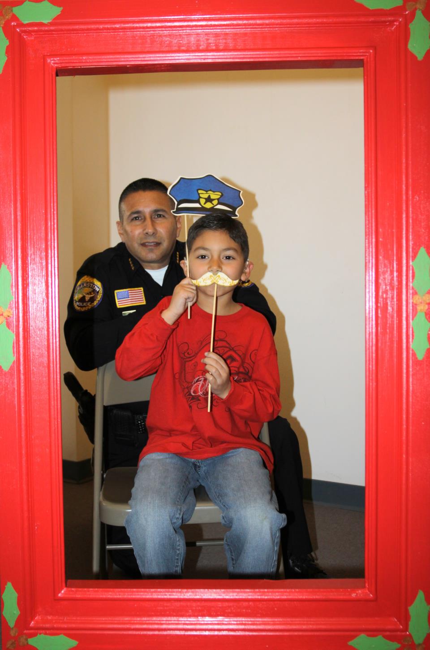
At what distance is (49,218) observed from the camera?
1.19 m

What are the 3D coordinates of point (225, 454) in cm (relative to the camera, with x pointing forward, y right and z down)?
(153, 3, 33)

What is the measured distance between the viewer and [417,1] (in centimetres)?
113

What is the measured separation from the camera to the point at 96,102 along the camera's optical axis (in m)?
2.95

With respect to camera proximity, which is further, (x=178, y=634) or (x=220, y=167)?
(x=220, y=167)

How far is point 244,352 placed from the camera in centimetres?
162

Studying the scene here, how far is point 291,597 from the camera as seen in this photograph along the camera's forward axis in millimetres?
1176

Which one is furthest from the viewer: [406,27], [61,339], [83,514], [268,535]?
[61,339]

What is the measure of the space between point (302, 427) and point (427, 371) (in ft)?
5.24

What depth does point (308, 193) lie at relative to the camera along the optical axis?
8.66 ft

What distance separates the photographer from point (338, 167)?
2588mm

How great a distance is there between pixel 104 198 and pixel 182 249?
1071 mm

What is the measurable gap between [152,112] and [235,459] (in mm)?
1890

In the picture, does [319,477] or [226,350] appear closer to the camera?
[226,350]

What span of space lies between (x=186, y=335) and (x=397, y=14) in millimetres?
901

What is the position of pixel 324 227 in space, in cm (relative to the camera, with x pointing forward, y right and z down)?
(263, 48, -42)

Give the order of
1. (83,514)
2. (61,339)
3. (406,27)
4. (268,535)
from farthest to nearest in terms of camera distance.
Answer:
(61,339) > (83,514) > (268,535) > (406,27)

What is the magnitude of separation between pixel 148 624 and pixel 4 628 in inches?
11.4

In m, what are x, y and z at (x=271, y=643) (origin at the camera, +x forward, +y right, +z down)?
(1.16, 0.11, 0.61)

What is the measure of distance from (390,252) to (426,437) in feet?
1.20

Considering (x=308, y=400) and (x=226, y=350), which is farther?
(x=308, y=400)

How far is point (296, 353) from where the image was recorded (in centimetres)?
272

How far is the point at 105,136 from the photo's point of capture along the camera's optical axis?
9.72 feet
